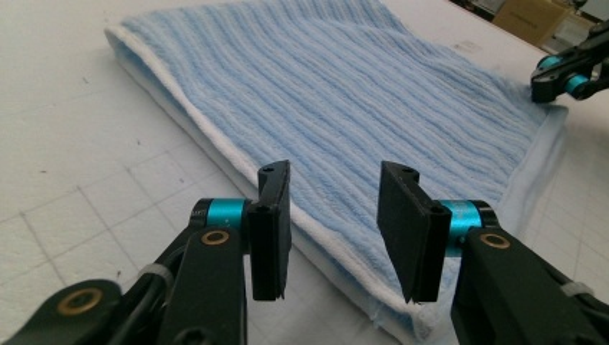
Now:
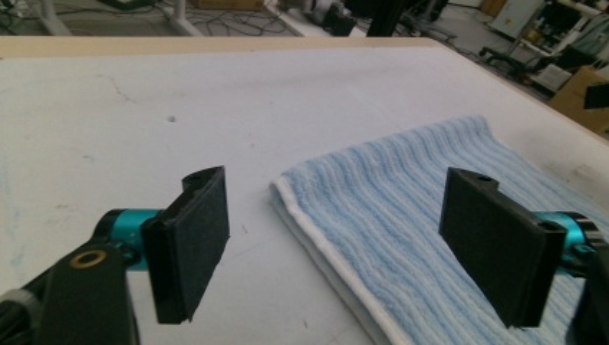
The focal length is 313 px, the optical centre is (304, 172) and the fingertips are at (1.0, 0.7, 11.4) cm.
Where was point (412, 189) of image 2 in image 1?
[284, 58]
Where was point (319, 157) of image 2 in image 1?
[169, 11]
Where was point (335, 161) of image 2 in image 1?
[188, 21]
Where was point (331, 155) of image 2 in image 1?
[183, 12]
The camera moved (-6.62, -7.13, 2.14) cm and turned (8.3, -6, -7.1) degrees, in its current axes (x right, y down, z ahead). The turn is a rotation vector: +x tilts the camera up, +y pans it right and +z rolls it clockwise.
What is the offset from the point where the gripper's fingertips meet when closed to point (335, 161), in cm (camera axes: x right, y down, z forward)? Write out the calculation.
Match in image 1: (188, 21)
Lens distortion: small
With the camera's turn undone = (188, 21) rotated by (-8.3, 6, 7.1) degrees = (244, 67)
Shift in y = 67 − 161 = -94 px
Pixels from centre = 67 − 172 = -105 px
Depth = (focal length × move down − pixels from centre × move ahead) / shift = (313 × (-7.13) − (-105) × 2.14) / (-94) = (-2231.69 − (-224.7)) / (-94) = -2006.99 / (-94) = 21.4 cm
Right of the camera = (x − centre x) × depth / focal length = (335 − 304) × 21.4 / 313 = 2.1 cm
Down from the camera = (y − centre y) × depth / focal length = (161 − 172) × 21.4 / 313 = -0.8 cm
From the fingertips = (right, down, depth) − fingertips = (2.1, -0.8, 21.4) − (1.0, 0.7, 11.4) = (1.1, -1.5, 10.0) cm
Would the fingertips close on that exact spot? no
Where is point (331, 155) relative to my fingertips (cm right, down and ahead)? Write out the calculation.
Match in image 1: (183, 12)
Lens distortion: small
With the camera's turn undone = (183, 12) rotated by (-8.3, 6, 7.1) degrees = (241, 59)
Shift in y = 59 − 155 = -96 px
Pixels from centre = 59 − 172 = -113 px
Depth = (focal length × move down − pixels from centre × move ahead) / shift = (313 × (-7.13) − (-113) × 2.14) / (-96) = (-2231.69 − (-241.82)) / (-96) = -1989.87 / (-96) = 20.7 cm
Right of the camera = (x − centre x) × depth / focal length = (331 − 304) × 20.7 / 313 = 1.8 cm
Down from the camera = (y − centre y) × depth / focal length = (155 − 172) × 20.7 / 313 = -1.1 cm
From the fingertips = (right, down, depth) − fingertips = (1.8, -1.1, 20.7) − (1.0, 0.7, 11.4) = (0.8, -1.8, 9.3) cm
Would the fingertips close on that exact spot? no
